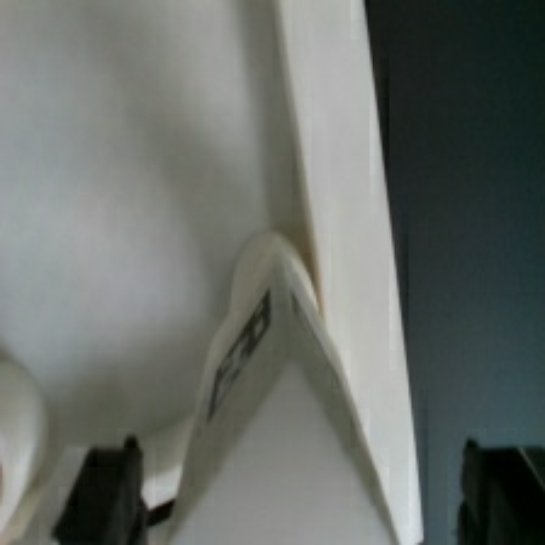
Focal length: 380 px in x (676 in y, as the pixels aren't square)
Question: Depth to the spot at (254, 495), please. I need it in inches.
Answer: 2.8

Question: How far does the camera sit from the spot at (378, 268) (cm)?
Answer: 14.0

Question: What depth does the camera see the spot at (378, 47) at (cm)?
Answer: 15.6

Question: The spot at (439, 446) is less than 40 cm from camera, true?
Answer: Yes.

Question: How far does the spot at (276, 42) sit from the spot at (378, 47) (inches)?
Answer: 1.6

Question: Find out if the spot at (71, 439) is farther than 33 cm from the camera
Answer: No.

